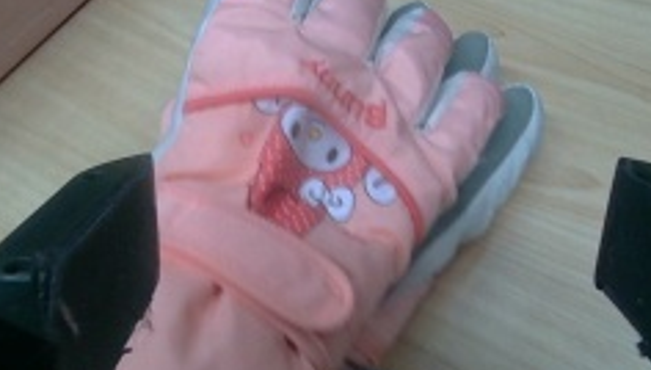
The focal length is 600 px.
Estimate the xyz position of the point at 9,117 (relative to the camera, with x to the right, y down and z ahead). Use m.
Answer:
(-0.166, -0.035, 0.310)

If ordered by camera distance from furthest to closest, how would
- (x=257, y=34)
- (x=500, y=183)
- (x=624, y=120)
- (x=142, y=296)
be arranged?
1. (x=624, y=120)
2. (x=500, y=183)
3. (x=257, y=34)
4. (x=142, y=296)

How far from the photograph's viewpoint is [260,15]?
19.7 cm

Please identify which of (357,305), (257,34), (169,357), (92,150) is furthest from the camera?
(92,150)

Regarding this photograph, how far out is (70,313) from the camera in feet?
0.226

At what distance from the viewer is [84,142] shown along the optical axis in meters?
0.295

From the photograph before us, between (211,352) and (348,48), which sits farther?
(348,48)

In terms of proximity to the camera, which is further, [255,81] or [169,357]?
[255,81]

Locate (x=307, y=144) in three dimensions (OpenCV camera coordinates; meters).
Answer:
(-0.006, -0.012, 0.186)

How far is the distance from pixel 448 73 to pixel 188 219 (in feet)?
0.456

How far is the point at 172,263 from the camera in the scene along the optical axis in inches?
6.39

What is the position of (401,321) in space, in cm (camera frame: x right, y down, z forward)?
(2.7, 4.8, 21.3)

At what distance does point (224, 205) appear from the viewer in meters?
0.171

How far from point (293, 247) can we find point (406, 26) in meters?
0.105

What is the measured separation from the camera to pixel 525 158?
23.5 cm

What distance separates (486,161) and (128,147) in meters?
0.168

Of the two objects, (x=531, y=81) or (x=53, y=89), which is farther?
(x=53, y=89)

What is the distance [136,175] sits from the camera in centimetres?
8.8

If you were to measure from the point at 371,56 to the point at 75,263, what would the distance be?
158 millimetres

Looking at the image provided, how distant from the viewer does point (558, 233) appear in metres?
0.237

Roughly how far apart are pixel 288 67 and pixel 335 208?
4.6cm

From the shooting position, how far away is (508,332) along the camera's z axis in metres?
0.219
